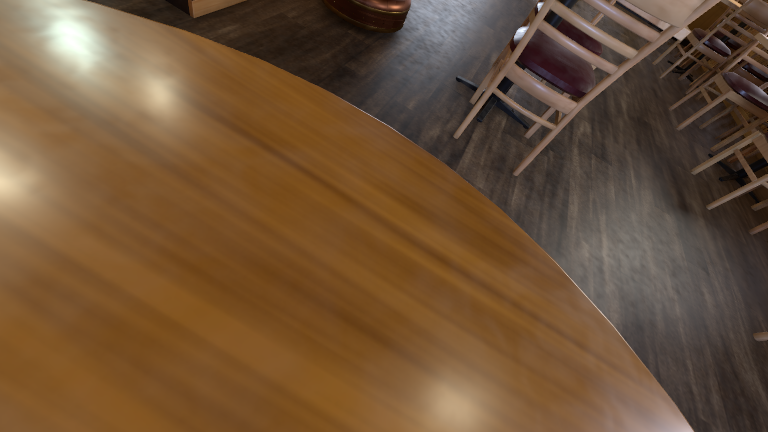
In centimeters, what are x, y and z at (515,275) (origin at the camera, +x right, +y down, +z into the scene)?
(10.1, 4.6, 24.0)

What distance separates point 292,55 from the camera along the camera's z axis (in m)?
1.513

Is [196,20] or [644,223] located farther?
[644,223]

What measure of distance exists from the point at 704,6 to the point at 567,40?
0.352 metres

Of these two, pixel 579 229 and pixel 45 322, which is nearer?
pixel 45 322

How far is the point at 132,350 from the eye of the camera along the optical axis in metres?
0.139

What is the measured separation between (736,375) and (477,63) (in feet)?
6.958

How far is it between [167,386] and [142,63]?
222mm

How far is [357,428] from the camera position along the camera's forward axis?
0.152m

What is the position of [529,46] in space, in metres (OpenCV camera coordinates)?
(0.604, -0.703, 1.301)

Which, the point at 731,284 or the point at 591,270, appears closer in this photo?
the point at 591,270

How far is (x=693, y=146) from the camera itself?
9.055 feet

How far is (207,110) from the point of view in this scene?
0.737 feet

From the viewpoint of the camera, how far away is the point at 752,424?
48.88 inches

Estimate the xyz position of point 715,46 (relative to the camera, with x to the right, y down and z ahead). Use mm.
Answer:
(3505, -1792, 3314)

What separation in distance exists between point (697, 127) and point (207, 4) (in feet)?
13.935

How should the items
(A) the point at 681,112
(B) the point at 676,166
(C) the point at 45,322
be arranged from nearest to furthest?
(C) the point at 45,322 < (B) the point at 676,166 < (A) the point at 681,112

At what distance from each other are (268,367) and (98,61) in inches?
9.32

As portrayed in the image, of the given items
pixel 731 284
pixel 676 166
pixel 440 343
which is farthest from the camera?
pixel 676 166

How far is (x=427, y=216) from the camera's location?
24.2 centimetres

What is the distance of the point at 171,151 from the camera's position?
19.8 cm

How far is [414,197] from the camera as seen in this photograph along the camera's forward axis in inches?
9.76

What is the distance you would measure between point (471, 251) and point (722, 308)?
2.187 metres
